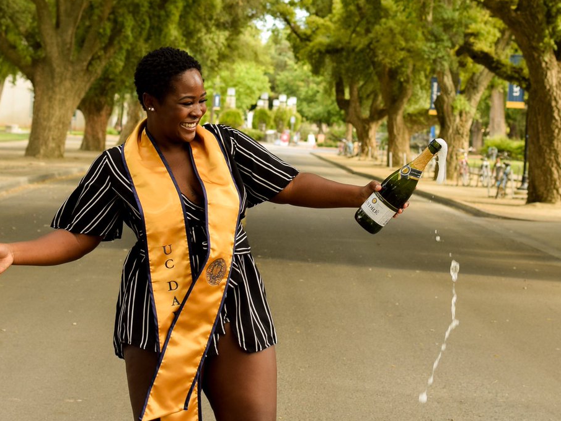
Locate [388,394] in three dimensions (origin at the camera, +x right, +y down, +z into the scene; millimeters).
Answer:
(652, 1114, 6242)

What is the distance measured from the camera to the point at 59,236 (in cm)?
356

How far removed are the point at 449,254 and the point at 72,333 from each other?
7.54 m

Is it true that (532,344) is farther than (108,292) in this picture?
No

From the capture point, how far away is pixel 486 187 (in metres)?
34.0

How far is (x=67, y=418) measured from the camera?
5.50 meters

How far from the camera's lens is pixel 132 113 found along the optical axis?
51.0 m

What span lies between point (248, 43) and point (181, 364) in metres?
50.2

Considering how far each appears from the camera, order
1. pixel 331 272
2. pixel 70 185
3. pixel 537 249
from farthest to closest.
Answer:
pixel 70 185 > pixel 537 249 > pixel 331 272

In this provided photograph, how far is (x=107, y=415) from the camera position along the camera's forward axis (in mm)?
5584

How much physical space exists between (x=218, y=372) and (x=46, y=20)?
31.2m

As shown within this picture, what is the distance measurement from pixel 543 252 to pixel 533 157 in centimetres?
864

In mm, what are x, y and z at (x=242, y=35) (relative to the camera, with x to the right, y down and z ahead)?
(-1822, -8450, 49878)

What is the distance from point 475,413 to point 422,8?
85.3 ft

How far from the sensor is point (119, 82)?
4376 cm

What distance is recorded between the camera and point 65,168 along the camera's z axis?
31.0 m

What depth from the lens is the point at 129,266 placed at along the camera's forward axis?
11.3 ft

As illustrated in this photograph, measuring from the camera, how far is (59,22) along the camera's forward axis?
33.5 meters

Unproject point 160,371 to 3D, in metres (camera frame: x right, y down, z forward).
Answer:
(-0.39, 0.52, 3.33)

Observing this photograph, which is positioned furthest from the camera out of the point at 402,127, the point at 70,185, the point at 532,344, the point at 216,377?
the point at 402,127

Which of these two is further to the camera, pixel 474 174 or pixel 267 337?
pixel 474 174

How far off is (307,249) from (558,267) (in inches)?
128

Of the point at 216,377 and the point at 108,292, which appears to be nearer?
the point at 216,377
